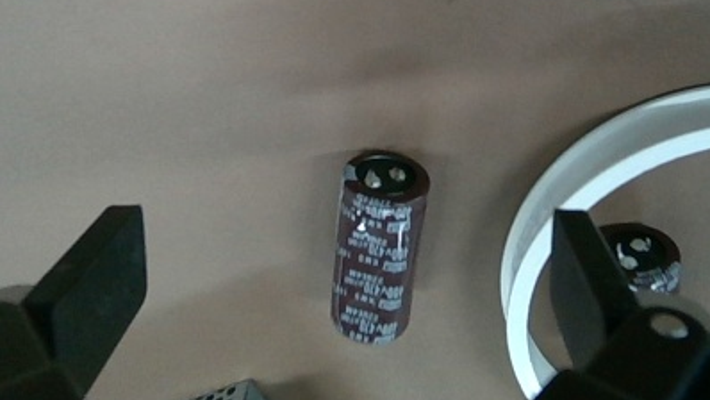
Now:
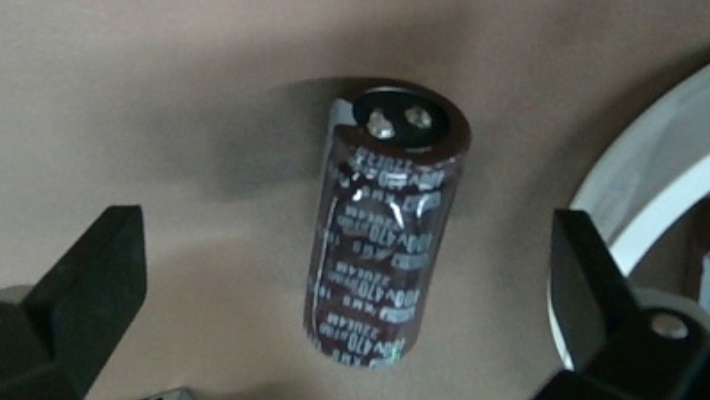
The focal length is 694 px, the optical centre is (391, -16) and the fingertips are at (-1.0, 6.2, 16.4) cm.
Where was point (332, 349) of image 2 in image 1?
[349, 331]
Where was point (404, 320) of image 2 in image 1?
[394, 308]
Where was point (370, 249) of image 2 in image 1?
[369, 259]
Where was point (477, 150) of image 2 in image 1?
[441, 195]
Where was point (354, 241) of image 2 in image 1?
[359, 255]
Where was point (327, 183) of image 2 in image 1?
[341, 218]
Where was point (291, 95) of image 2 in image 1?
[318, 163]
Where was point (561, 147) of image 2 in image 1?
[497, 192]
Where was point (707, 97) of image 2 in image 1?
[587, 151]
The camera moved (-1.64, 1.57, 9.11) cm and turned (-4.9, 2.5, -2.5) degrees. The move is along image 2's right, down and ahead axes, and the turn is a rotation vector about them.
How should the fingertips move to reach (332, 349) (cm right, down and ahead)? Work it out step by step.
Same point in image 1: (349, 331)
Lens distortion: small
Corrected for the turn = (349, 331) rotated by (4.9, -2.5, 2.5) degrees = (307, 258)
Disparity in y = 258 - 349 = -91 px
Pixels from centre = 258 - (-16) = 274 px
Depth = (focal length * move down - pixels from centre * move ahead) / disparity = (694 * 1.57 - 274 * 9.11) / (-91) = (1089.58 - 2496.14) / (-91) = -1406.56 / (-91) = 15.5 cm
Right of the camera = (x - centre x) * depth / focal length = (332 - 391) * 15.5 / 694 = -1.3 cm
Down from the camera = (y - centre y) * depth / focal length = (349 - (-16)) * 15.5 / 694 = 8.2 cm
Offset = (right, down, depth) - fingertips = (-1.3, 8.2, 15.5) - (-1.0, 6.2, 16.4) = (-0.3, 2.0, -0.9) cm
Between the fingers? no
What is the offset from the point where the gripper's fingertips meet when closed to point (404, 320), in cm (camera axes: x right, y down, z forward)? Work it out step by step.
Same point in image 1: (394, 308)
Lens distortion: small
Corrected for the turn = (394, 308) rotated by (4.9, -2.5, 2.5) degrees = (352, 238)
Disparity in y = 238 - 320 = -82 px
Pixels from centre = 238 - (-16) = 254 px
Depth = (focal length * move down - pixels from centre * move ahead) / disparity = (694 * 1.57 - 254 * 9.11) / (-82) = (1089.58 - 2313.94) / (-82) = -1224.36 / (-82) = 14.9 cm
Right of the camera = (x - centre x) * depth / focal length = (404 - 391) * 14.9 / 694 = 0.3 cm
Down from the camera = (y - centre y) * depth / focal length = (320 - (-16)) * 14.9 / 694 = 7.2 cm
Offset = (right, down, depth) - fingertips = (0.3, 7.2, 14.9) - (-1.0, 6.2, 16.4) = (1.3, 1.0, -1.5) cm
Between the fingers? yes
